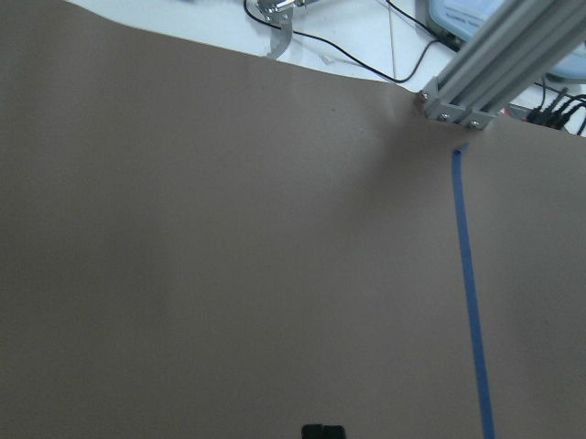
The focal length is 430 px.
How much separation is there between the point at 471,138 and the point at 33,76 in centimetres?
38.3

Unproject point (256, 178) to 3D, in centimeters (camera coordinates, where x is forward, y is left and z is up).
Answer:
(33.2, 2.9, 3.4)

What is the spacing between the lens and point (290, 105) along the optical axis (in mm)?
368

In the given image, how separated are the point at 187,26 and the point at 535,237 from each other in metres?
0.44

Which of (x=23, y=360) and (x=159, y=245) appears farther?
(x=159, y=245)

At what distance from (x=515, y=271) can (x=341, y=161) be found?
18.2 centimetres

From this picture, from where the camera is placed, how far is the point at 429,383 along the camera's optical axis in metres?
0.31

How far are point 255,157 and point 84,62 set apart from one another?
0.15m

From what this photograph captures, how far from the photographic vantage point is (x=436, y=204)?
37.7cm

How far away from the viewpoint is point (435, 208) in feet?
1.23

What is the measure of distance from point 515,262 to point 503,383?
109 millimetres

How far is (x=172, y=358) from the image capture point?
0.875ft

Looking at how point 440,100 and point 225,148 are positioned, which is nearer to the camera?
point 225,148

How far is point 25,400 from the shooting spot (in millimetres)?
236

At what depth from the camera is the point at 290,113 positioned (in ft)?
1.20

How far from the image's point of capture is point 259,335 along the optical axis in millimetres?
288

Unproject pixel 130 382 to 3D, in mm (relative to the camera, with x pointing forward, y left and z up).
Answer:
(255, 98, -96)

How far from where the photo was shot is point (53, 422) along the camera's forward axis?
0.775 ft

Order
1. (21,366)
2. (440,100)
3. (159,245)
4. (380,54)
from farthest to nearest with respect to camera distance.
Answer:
1. (380,54)
2. (440,100)
3. (159,245)
4. (21,366)

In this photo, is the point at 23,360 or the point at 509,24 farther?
the point at 509,24

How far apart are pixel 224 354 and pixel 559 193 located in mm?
370

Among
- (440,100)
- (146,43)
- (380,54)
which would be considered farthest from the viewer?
(380,54)

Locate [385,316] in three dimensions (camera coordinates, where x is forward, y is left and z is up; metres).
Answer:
(0.322, -0.069, -0.072)
